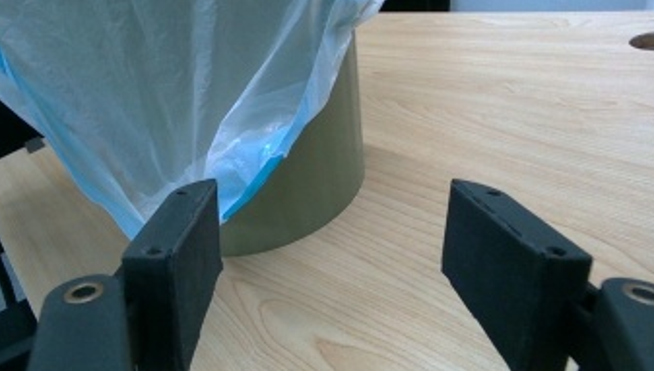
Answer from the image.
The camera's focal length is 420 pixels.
Relative to the camera, the surface at (103,241) is deeper than the round olive bin at pixel (313,187) by 2 inches.
distance from the round olive bin at pixel (313,187) to the surface at (499,201) is roughly 7 inches
The distance between the lens and the surface at (387,280) is 9 inches.
Of the surface at (251,284) and the surface at (429,317), the one farther from the camera is the surface at (251,284).
Looking at the surface at (499,201) and the surface at (327,358), the camera sits closer to the surface at (499,201).
From where the picture was taken, the surface at (394,20) is about 25 inches away.
